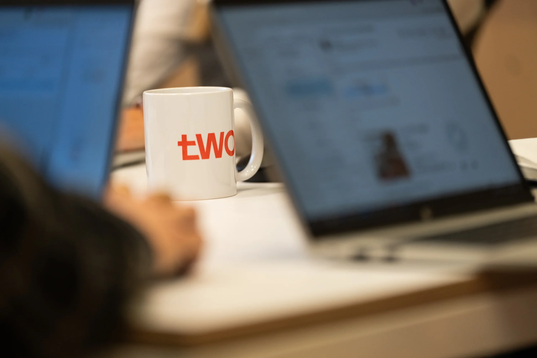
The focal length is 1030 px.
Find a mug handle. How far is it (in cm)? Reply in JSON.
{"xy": [255, 142], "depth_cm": 95.6}
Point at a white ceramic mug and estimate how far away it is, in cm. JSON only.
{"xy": [196, 141], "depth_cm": 89.1}
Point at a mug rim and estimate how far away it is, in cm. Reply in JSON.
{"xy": [188, 90], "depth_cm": 94.1}
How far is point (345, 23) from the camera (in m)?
0.767
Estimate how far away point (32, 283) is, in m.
0.548
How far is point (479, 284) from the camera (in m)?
0.660
